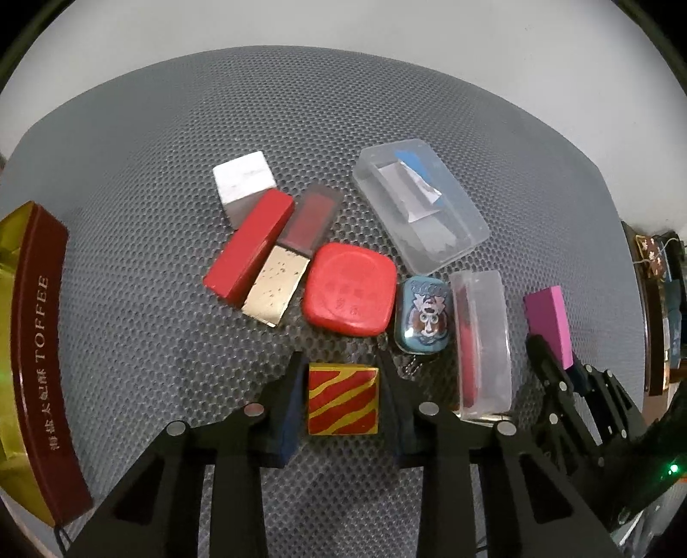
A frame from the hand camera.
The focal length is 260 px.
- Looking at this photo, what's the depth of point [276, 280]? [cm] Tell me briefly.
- Close to 14 centimetres.
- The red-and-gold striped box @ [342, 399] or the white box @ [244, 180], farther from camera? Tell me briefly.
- The white box.
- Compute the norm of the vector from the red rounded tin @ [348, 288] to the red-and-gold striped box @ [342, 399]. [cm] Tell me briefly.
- approx 6 centimetres
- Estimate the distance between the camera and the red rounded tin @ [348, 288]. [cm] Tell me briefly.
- Maybe 14 centimetres.
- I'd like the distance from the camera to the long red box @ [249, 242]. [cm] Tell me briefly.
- It's roughly 13 centimetres from the lens.
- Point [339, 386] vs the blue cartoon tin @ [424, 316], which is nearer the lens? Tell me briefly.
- Point [339, 386], by the look of it.
